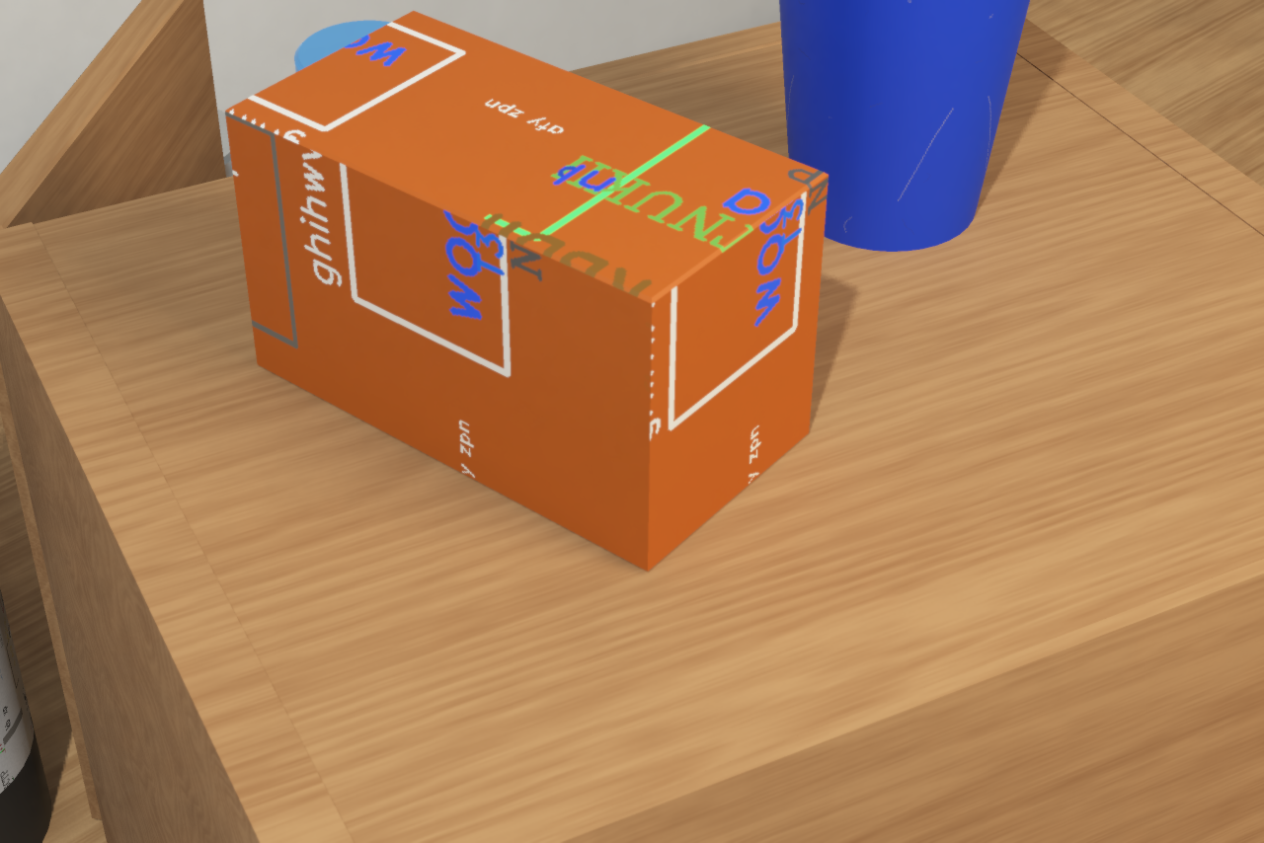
**Question:** Estimate the camera's range to the box at (532, 277). Answer in m. A rough figure will do. Just the number.
**Answer:** 0.46

**Question:** Measure how far the surface at (1233, 139) and the box at (532, 277) are from each other. Answer in m. A rough figure will do. Just the number.
**Answer:** 0.78

**Question:** Quick one: the surface at (764, 594) or the surface at (128, 183), which is farther out from the camera?
**Answer:** surface at (128, 183)

**Question:** Quick one: depth of the surface at (919, 597) (m)? A rough figure will do. Just the number.
**Answer:** 0.48

**Question:** What depth does the camera see the surface at (37, 609) at (m)? A rough figure will do. Just the number.
**Answer:** 0.85

**Question:** What is the distance between the camera and the surface at (1233, 139) (m)? A rough figure will do. Just the number.
**Answer:** 1.15

